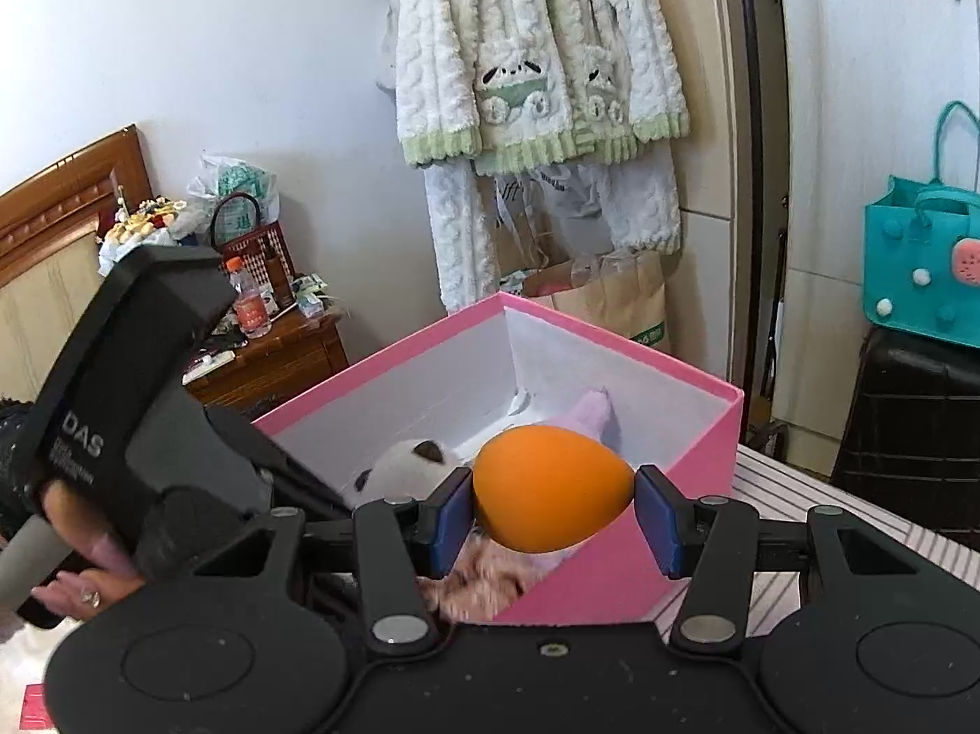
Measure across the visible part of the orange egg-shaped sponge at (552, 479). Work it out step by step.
True span ≈ 3.5 cm
Opposite edges: (552, 425), (552, 552)
Span in pixels = 552 - 425 = 127 px
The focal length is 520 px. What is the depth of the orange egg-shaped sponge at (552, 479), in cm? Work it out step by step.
Depth = focal length * true span / span in pixels = 520 * 3.5 / 127 = 14.3 cm
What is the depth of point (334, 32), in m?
1.080
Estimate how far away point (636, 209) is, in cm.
114.1
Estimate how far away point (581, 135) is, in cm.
88.7
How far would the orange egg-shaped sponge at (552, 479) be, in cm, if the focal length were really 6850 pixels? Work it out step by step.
Depth = focal length * true span / span in pixels = 6850 * 3.5 / 127 = 188.8 cm
